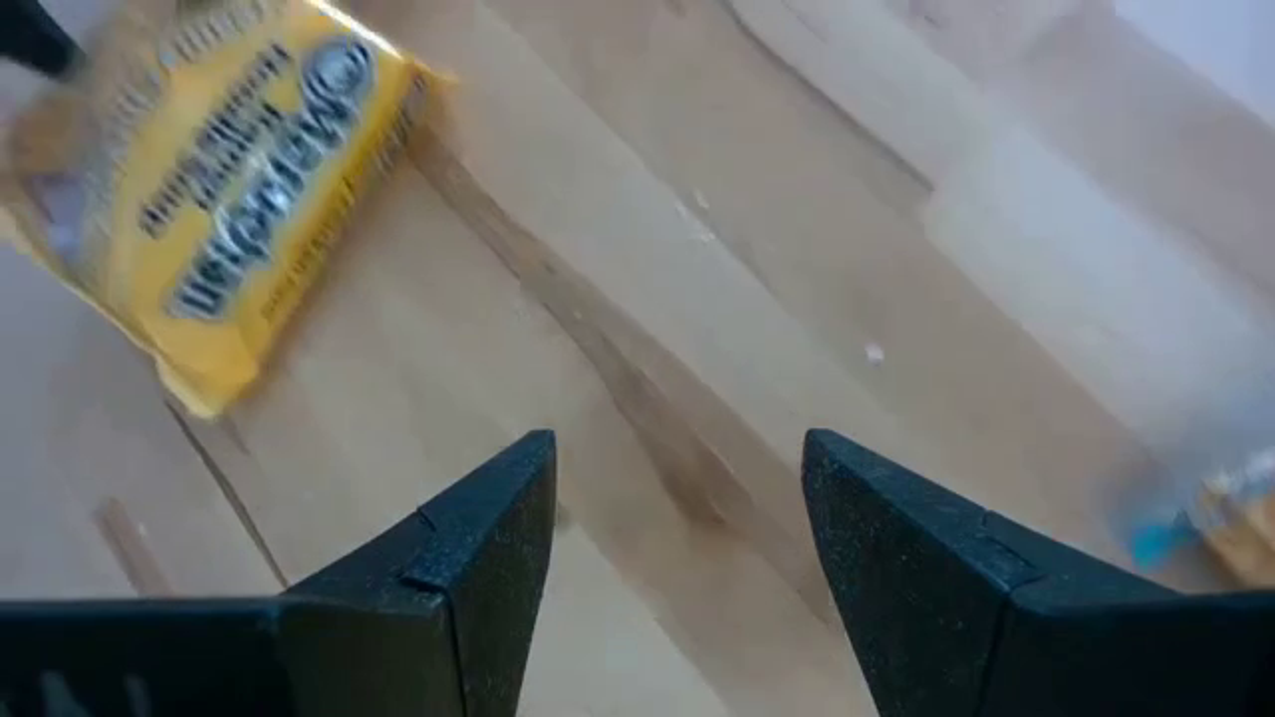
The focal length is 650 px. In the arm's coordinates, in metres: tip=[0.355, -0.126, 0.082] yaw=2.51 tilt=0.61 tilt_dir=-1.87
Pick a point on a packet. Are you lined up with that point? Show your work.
Packet: at (220, 180)
Where the gripper would land if lowered vertically: (731, 480)
Offset right in the image ≈ -0.147 m
Offset up in the image ≈ 0.088 m
Image right, in the arm's axes = (cos(yaw), sin(yaw)) = (cos(2.51), sin(2.51)) = (-0.807, 0.590)
Image up, in the arm's axes = (-sin(yaw), cos(yaw)) = (-0.590, -0.807)
Move = offset right * image right + offset up * image up = -0.147 * (-0.807, 0.590) + 0.088 * (-0.590, -0.807) = (0.067, -0.158) m
Goal = tip + move = (0.355, -0.126) + (0.067, -0.158) = (0.422, -0.284) m
Length of the move = sqrt(0.067^2 + (-0.158)^2) = 0.172 m
Lined up (within 0.02 m)? 0.172 >= 0.02, so no
